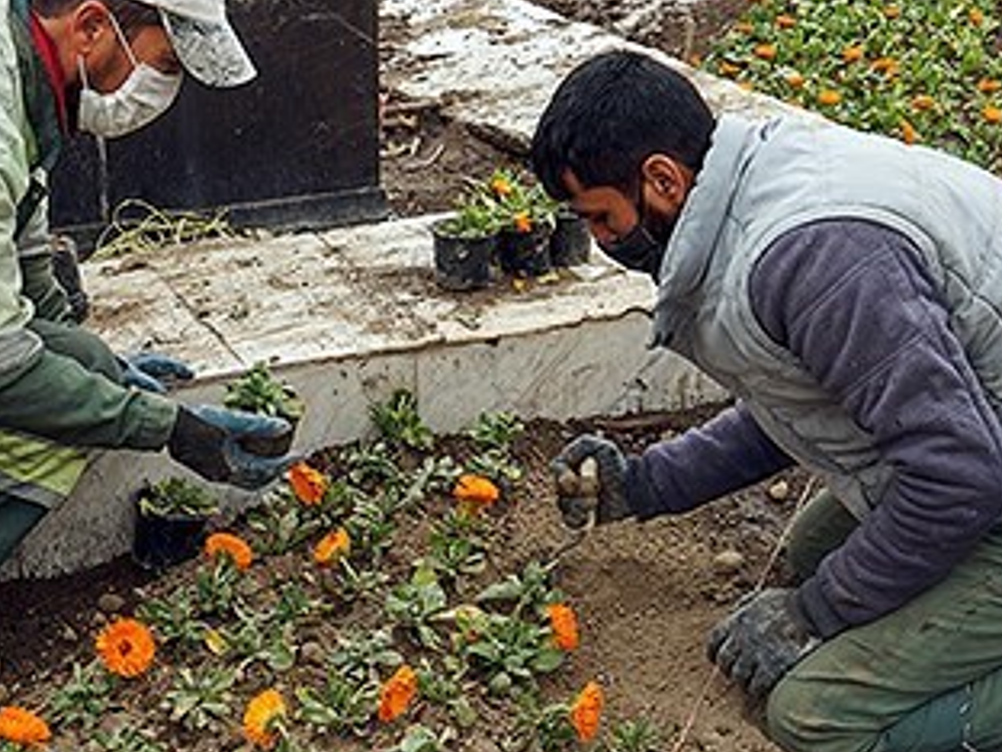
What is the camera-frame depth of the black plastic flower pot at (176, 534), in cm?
409.4
